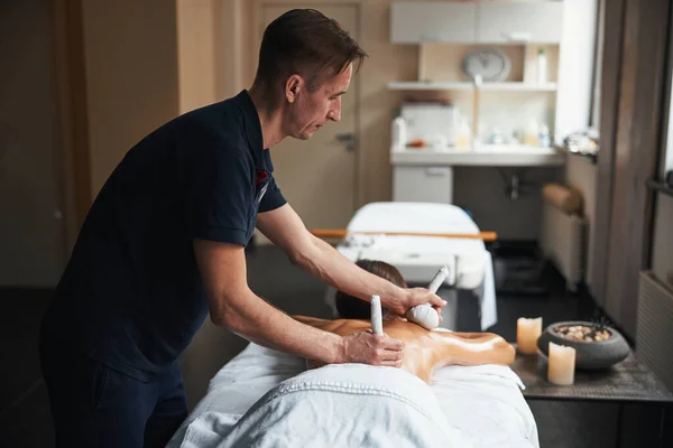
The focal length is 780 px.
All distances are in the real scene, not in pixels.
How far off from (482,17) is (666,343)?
3.20 meters

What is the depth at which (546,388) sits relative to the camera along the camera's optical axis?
1.99 metres

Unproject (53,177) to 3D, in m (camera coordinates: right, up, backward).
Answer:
(-1.61, 0.26, -4.43)

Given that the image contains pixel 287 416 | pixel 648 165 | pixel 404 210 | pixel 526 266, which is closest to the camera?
pixel 287 416

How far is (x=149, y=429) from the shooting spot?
1609 millimetres

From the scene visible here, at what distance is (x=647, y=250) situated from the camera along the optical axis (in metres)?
3.33

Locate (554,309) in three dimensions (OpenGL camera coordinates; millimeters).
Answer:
(1167, -459, -4168)

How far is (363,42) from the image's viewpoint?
569 centimetres

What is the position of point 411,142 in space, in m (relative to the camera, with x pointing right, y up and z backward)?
(0.53, 0.58, -5.54)

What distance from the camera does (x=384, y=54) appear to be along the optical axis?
18.7 feet

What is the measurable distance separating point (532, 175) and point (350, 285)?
4.28 metres

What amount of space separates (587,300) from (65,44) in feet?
10.6

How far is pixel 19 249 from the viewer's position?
453 cm

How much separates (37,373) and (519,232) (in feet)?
12.4

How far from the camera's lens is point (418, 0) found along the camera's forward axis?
18.0 ft

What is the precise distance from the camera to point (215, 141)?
1.28 meters

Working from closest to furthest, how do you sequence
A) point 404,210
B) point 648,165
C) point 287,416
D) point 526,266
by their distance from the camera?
point 287,416, point 648,165, point 404,210, point 526,266

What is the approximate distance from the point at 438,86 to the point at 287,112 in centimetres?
428

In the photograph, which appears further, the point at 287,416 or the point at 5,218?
the point at 5,218

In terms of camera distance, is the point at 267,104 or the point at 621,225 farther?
the point at 621,225

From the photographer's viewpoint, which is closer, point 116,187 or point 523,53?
point 116,187

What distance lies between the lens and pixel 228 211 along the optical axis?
1261 mm

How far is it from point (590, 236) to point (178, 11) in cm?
257
